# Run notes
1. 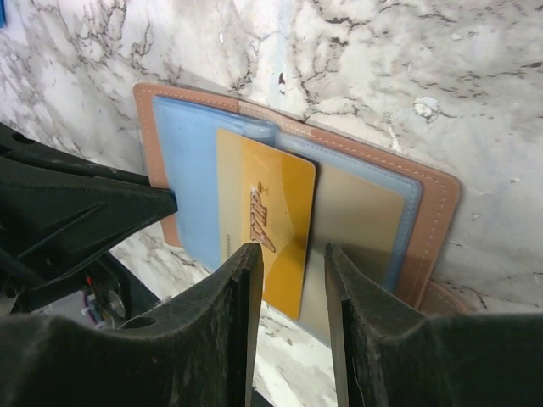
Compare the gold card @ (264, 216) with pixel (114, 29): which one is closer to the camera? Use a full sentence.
In the comparison between the gold card @ (264, 216) and pixel (114, 29), the closer to the camera is the gold card @ (264, 216).

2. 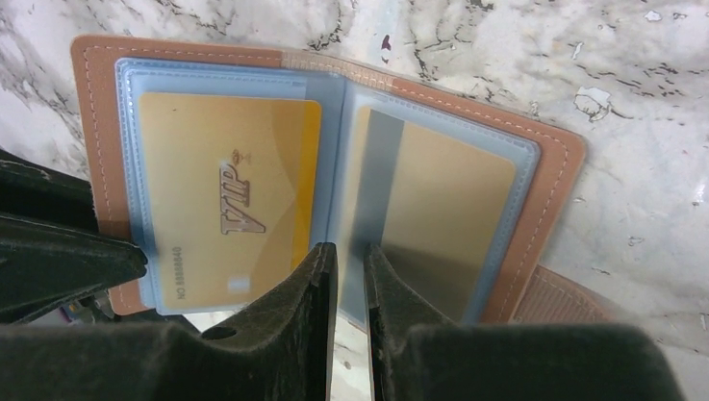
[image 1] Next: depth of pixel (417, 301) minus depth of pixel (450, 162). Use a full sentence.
The distance from the camera to pixel (417, 301) minus the distance to pixel (450, 162) comes out to 2.3 cm.

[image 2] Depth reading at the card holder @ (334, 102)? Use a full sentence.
The card holder @ (334, 102) lies at roughly 14.1 cm from the camera.

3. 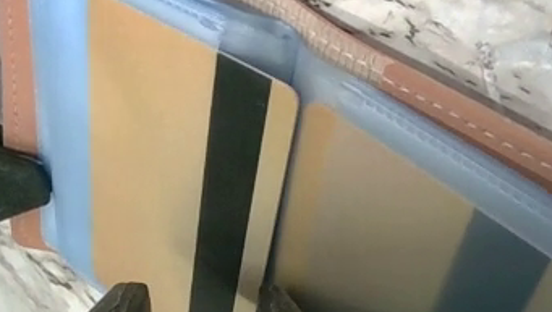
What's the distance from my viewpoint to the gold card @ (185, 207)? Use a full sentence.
Seen from the camera, the gold card @ (185, 207) lies at a depth of 15.6 cm.

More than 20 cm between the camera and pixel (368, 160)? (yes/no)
No.

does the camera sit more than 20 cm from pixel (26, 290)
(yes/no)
Yes.

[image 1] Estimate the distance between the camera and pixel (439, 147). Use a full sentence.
Pixel (439, 147) lies at roughly 11.2 cm from the camera.

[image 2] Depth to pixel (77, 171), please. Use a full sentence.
From where the picture was taken, pixel (77, 171) is about 30.5 cm away.

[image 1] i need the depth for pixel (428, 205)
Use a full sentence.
The estimated depth of pixel (428, 205) from the camera is 12.0 cm.

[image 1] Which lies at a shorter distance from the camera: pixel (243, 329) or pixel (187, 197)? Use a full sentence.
Of pixel (243, 329) and pixel (187, 197), nearest the camera position is pixel (243, 329).

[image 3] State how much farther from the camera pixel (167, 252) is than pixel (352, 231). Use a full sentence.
The offset in depth of pixel (167, 252) relative to pixel (352, 231) is 3.8 cm.

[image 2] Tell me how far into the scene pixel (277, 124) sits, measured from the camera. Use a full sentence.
From the lens, pixel (277, 124) is about 13.7 cm away.

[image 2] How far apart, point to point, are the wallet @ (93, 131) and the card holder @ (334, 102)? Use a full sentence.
The real-world distance between the wallet @ (93, 131) and the card holder @ (334, 102) is approximately 7.4 cm.

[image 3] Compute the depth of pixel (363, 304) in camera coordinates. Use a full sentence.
The range from the camera to pixel (363, 304) is 13.2 cm.

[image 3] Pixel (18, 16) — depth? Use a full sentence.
The distance from the camera to pixel (18, 16) is 16.6 cm.

